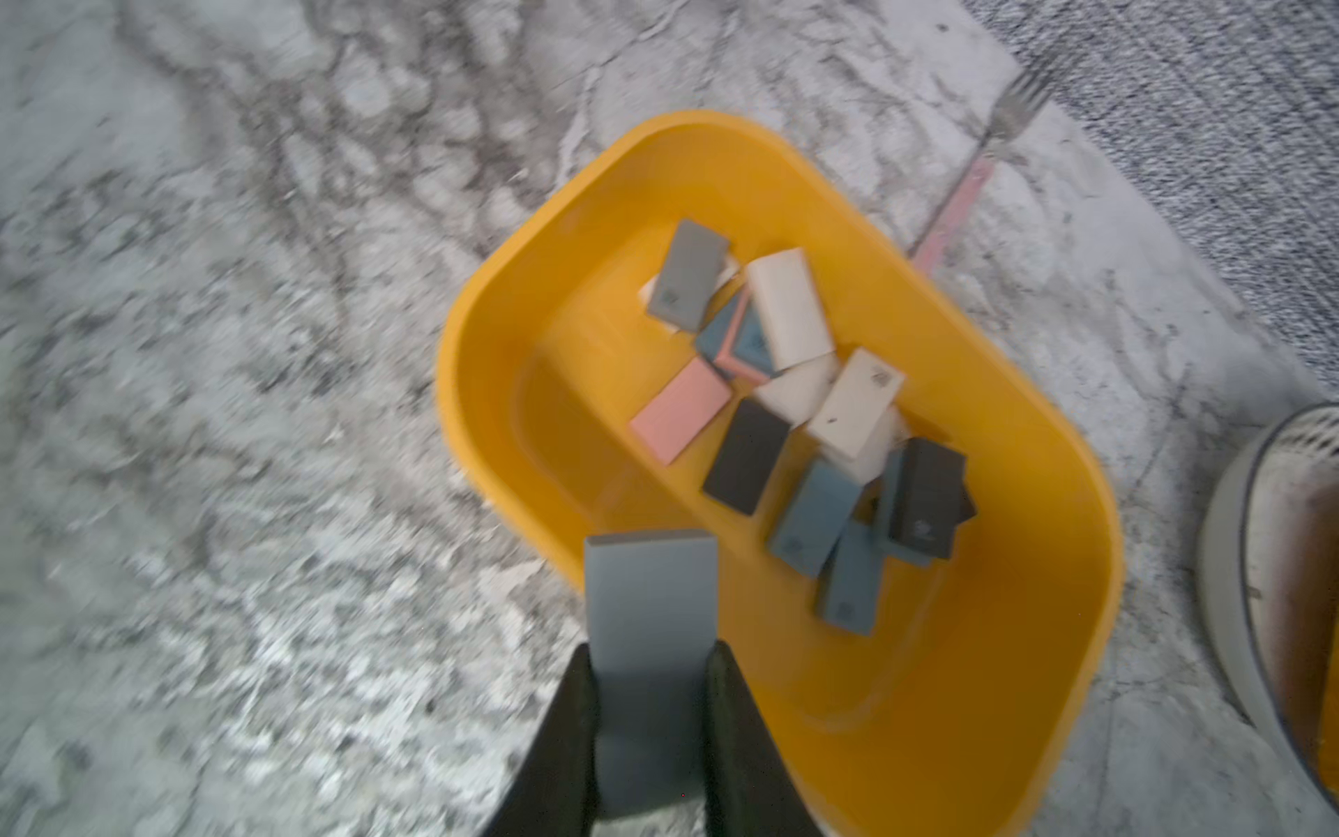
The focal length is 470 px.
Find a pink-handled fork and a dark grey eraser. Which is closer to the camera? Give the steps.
Pink-handled fork: at (1025, 94), depth ≈ 31.8 cm
Dark grey eraser: at (685, 283), depth ≈ 21.1 cm
Comparison: 21.1 < 31.8
Closer to the camera: dark grey eraser
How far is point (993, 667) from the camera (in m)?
0.195
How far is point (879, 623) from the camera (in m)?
0.220
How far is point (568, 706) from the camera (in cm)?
7.6
